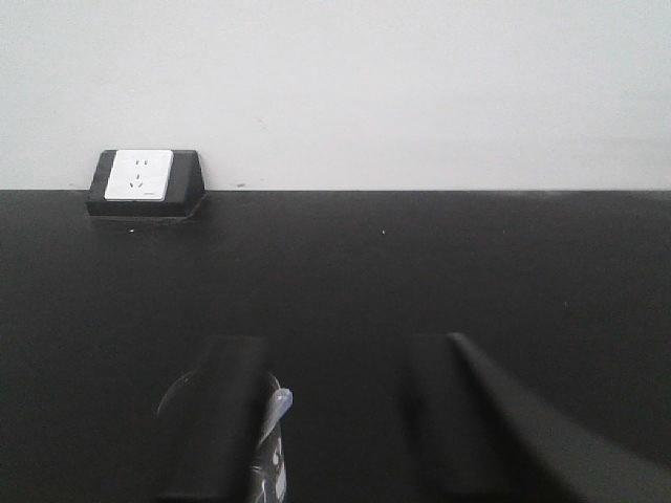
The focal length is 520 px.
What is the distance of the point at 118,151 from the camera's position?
0.780 m

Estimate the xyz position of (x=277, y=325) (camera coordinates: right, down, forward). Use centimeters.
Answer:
(-6.0, 9.3, 53.0)

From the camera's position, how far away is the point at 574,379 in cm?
45.2

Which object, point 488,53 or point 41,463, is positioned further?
point 488,53

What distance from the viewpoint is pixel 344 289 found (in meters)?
0.579

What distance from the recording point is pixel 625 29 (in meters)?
0.653

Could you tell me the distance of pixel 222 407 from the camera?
0.305 feet

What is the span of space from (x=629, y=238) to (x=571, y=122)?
0.179m

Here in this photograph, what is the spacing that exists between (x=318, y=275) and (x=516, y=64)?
38.2 cm

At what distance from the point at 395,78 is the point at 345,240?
234 mm

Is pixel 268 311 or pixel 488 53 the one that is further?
pixel 488 53

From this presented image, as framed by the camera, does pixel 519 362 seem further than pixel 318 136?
No

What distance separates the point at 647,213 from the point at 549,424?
0.731m

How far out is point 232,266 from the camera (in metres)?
0.626

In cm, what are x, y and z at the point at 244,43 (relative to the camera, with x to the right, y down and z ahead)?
(-12.2, -25.6, 69.6)

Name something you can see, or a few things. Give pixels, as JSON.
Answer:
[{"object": "beaker", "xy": [266, 462]}]

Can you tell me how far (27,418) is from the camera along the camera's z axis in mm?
436

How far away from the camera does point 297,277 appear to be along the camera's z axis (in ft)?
1.978
